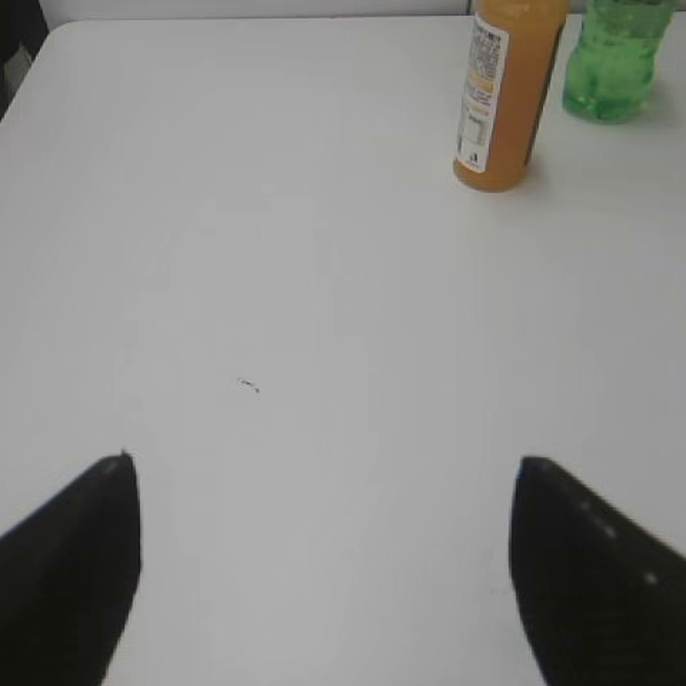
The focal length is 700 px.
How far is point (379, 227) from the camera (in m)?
0.431
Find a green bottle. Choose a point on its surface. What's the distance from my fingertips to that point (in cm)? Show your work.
Where the fingertips would meet: at (324, 512), depth ≈ 12.0 cm
Green bottle: at (610, 65), depth ≈ 46.0 cm
Forward = object depth - fingertip depth = 46.0 - 12.0 = 34.0 cm
Right of the fingertips ≈ 19.2 cm
Down from the fingertips ≈ -20.0 cm
Total distance = sqrt(forward^2 + right^2 + down^2) = sqrt(34.0^2 + 19.2^2 + (-20.0)^2) = 43.9 cm
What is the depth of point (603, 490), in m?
0.313
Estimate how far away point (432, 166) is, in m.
0.468
